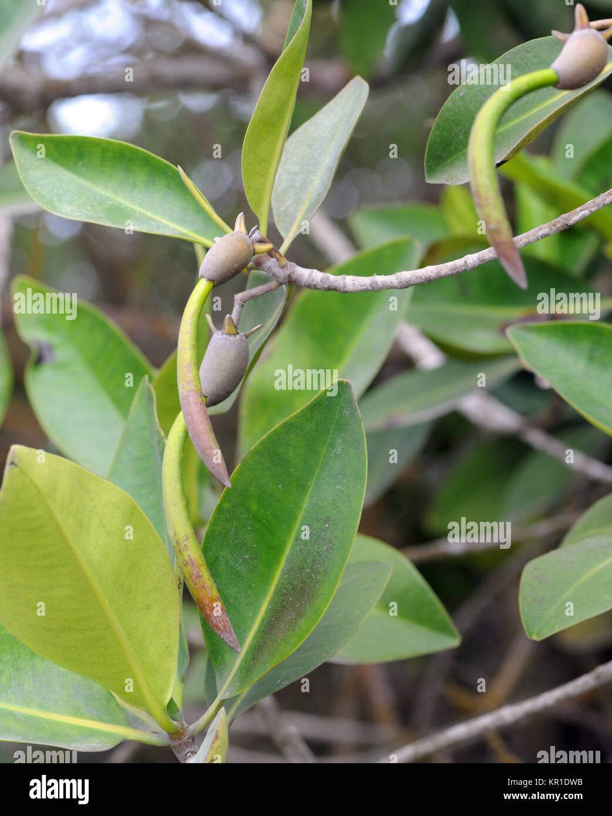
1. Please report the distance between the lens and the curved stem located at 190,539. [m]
0.308m.
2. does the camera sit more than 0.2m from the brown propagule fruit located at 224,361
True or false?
True.
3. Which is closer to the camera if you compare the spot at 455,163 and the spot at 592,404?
The spot at 455,163.
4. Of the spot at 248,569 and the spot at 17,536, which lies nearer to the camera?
The spot at 17,536.
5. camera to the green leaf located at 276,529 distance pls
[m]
0.353m.
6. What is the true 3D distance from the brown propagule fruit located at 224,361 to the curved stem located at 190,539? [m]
0.054m.
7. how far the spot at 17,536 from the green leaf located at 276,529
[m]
0.089m.
